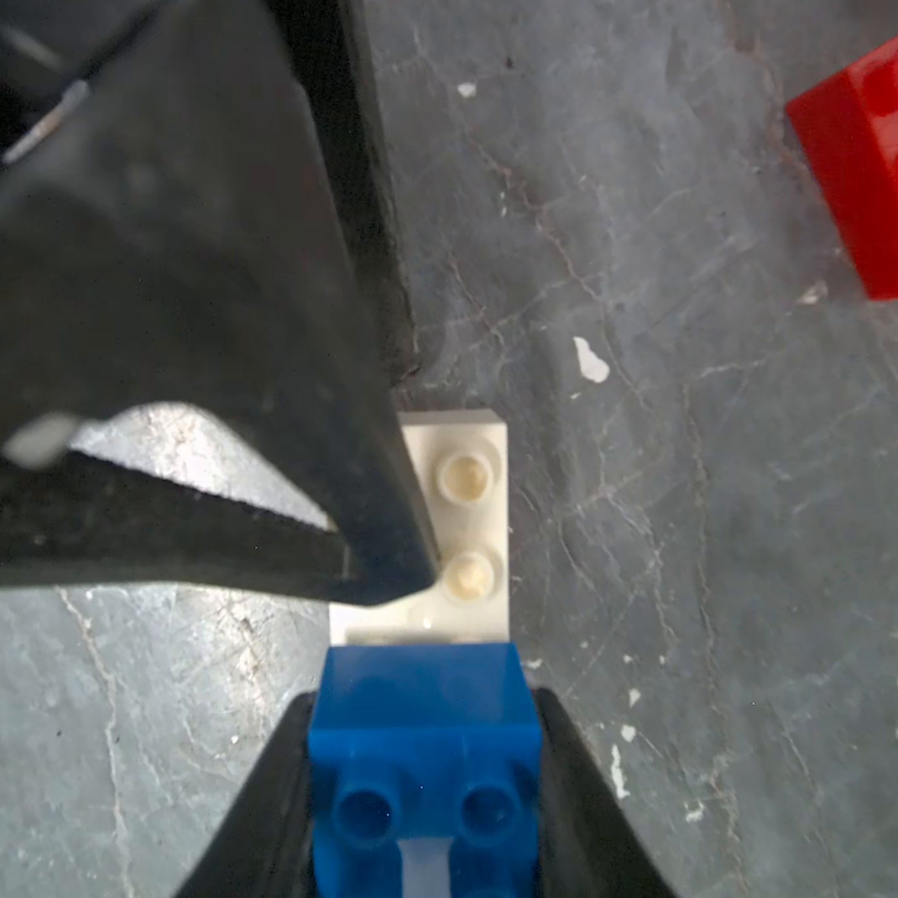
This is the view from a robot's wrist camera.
Input: Cutting away the image from the top down, is the blue brick at (423, 707) gone before the white brick at (467, 508)? Format: JSON
Output: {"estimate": "no"}
Input: Suppose the picture is drawn on a screen starting at its bottom row. Which shows up first, the blue brick at (423, 707) or the white brick at (467, 508)? Format: JSON
Output: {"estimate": "the blue brick"}
